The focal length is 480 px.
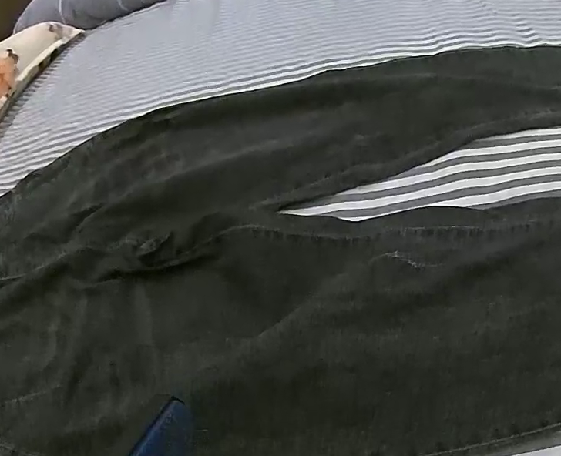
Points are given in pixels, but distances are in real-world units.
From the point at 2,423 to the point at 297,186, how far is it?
363 mm

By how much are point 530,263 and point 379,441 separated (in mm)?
171

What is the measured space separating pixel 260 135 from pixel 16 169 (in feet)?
1.432

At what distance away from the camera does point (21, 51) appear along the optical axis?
92.4 cm

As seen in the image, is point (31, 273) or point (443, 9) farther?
point (443, 9)

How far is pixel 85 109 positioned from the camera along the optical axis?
72.8 cm

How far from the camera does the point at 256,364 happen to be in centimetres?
32.1

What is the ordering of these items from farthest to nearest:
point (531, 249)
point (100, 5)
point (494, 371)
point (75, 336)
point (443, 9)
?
point (100, 5) > point (443, 9) > point (75, 336) > point (531, 249) > point (494, 371)

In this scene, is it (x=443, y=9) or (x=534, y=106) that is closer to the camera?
(x=534, y=106)

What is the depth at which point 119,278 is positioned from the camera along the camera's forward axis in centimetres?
42.8

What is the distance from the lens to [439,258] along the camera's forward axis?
13.23 inches

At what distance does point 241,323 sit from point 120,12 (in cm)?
106.8

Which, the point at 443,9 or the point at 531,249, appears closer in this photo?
the point at 531,249

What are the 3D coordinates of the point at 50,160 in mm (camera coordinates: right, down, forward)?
(-348, -102, 643)

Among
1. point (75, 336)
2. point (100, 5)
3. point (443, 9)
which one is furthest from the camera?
point (100, 5)

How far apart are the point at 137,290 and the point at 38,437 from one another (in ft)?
0.532

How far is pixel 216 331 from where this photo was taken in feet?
1.166

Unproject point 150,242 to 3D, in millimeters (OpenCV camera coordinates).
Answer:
(-122, 12, 432)

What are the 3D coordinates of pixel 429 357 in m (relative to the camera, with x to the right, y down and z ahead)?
(0.096, 0.085, 0.289)

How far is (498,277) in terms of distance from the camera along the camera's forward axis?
31.1cm

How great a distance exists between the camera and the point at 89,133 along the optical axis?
656 mm

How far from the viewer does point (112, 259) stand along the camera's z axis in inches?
17.49
